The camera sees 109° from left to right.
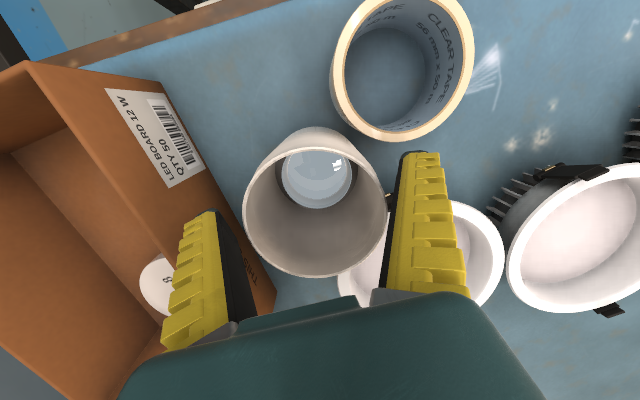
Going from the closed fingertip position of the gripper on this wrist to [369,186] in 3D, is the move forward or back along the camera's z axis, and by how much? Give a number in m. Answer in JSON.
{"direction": "forward", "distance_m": 0.035}

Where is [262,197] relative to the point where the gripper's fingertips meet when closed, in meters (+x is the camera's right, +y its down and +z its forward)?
(-0.039, -0.003, 0.035)

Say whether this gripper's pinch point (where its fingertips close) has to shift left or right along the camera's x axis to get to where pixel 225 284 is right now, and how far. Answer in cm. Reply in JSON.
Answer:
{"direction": "left", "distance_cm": 2.9}

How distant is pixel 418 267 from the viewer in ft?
0.210

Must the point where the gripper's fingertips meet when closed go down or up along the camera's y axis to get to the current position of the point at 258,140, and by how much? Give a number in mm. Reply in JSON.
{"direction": "up", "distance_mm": 57}

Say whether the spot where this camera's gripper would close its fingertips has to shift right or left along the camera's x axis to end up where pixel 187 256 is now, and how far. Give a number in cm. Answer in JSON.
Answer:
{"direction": "left", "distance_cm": 5.3}

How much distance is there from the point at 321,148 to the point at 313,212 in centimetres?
12.8

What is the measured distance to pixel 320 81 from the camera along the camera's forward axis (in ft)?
0.661

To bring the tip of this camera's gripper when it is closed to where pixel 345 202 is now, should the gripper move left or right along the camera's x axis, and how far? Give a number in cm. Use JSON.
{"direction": "right", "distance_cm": 3.1}

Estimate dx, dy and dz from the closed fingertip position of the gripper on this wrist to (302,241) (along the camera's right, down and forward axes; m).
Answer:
(-0.009, 0.032, 0.043)

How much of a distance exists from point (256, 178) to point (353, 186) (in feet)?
0.432

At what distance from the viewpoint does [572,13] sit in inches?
7.26

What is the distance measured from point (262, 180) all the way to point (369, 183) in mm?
81

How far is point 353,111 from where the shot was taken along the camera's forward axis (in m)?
0.158

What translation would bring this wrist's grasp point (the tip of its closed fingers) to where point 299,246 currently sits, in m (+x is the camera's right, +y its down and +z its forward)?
(-0.011, 0.035, 0.035)

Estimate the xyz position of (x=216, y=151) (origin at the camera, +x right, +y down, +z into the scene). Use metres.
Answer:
(-0.100, -0.047, 0.223)

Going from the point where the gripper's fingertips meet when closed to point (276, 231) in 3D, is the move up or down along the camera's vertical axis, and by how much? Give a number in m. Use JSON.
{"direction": "down", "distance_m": 0.023}

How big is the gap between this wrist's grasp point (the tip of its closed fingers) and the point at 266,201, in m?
0.058

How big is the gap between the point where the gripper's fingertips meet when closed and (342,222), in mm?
69

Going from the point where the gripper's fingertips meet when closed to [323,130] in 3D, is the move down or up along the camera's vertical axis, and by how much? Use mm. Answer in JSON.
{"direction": "up", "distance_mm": 55}
